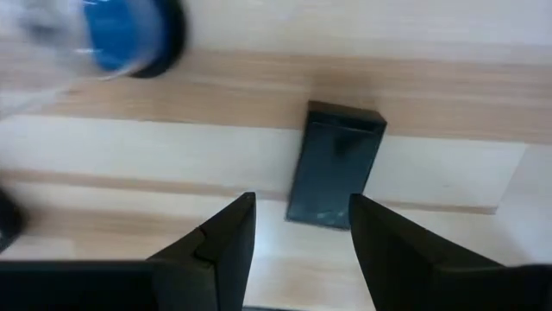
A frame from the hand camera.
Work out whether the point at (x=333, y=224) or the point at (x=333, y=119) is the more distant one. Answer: the point at (x=333, y=224)
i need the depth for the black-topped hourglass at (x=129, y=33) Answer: 0.098 metres
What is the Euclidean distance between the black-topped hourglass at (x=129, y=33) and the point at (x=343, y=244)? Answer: 0.153 metres
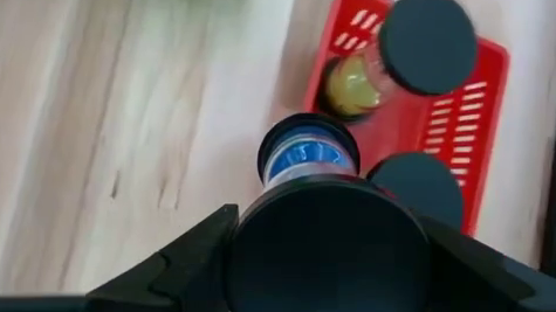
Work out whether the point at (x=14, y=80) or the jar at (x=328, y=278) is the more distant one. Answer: the point at (x=14, y=80)
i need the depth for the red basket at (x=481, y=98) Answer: 0.229 metres
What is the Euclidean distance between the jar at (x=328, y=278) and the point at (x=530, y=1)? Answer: 0.326 metres
